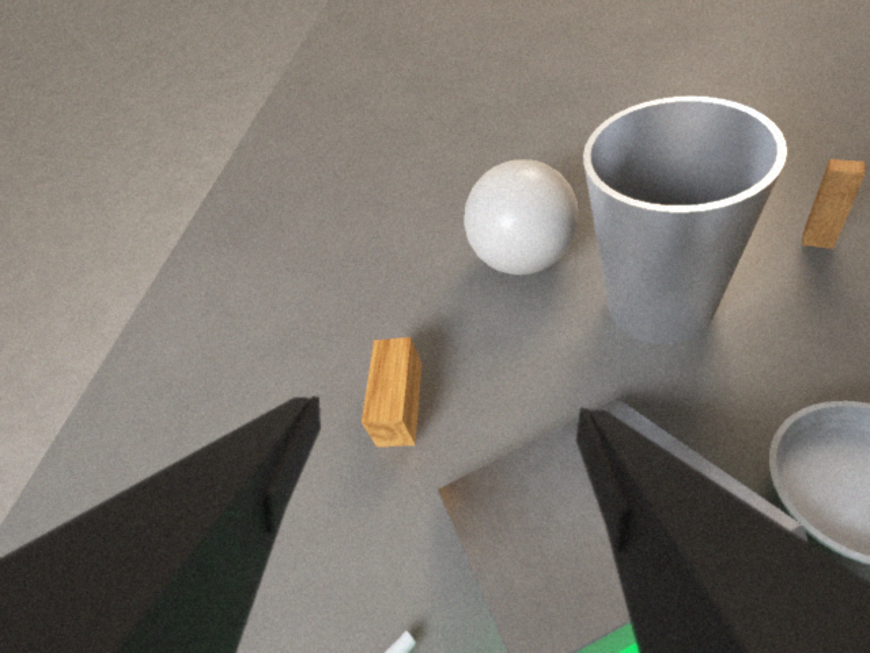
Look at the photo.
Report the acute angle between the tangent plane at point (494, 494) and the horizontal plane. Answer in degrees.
32°.

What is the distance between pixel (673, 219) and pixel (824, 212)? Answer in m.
0.137m.

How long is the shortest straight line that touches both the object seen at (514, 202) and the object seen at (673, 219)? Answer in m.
0.021m.

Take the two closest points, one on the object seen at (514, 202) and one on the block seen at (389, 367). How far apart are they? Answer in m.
0.066m.

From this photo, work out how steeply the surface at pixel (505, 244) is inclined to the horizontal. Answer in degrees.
74°.

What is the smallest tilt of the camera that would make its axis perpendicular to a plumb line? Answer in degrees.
49°.

